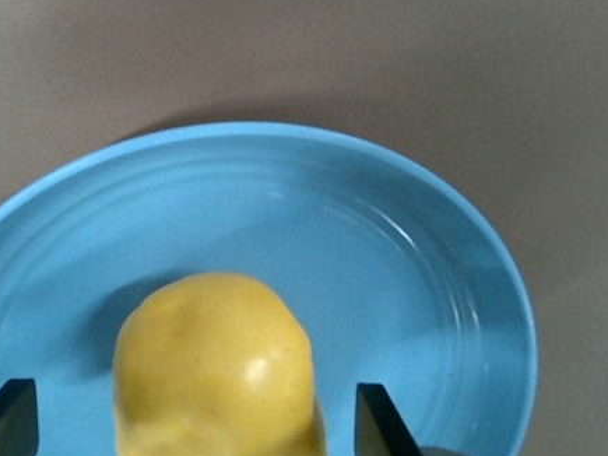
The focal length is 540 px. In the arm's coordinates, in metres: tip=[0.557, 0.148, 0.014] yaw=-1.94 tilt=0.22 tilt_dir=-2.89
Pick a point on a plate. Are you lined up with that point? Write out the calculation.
Plate: at (399, 281)
Where the gripper would land: (201, 393)
Offset right in the image ≈ 0.063 m
Offset up in the image ≈ 0.030 m
Image right, in the arm's axes = (cos(yaw), sin(yaw)) = (cos(-1.94), sin(-1.94)) = (-0.361, -0.933)
Image up, in the arm's axes = (-sin(yaw), cos(yaw)) = (0.933, -0.361)
Move = offset right × image right + offset up × image up = 0.063 × (-0.361, -0.933) + 0.030 × (0.933, -0.361) = (0.005, -0.070) m
Target = tip + move = (0.557, 0.148) + (0.005, -0.070) = (0.562, 0.078) m
Distance to move = √(0.005² + (-0.070)²) = 0.070 m
Lined up (within 0.02 m)? 0.070 ≥ 0.02, so no
